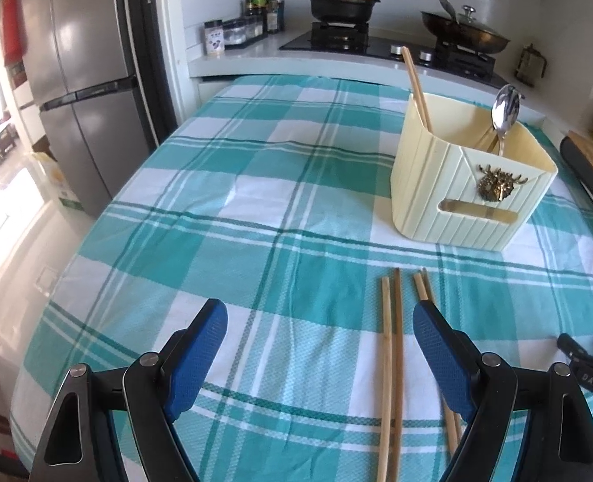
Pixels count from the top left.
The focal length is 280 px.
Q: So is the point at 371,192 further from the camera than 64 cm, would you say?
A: no
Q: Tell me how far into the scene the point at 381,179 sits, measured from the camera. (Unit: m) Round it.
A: around 0.35 m
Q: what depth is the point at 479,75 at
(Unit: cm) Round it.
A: around 60 cm
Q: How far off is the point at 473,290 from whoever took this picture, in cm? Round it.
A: around 24 cm
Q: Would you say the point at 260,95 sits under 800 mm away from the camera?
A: yes
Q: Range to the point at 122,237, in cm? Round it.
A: around 30 cm
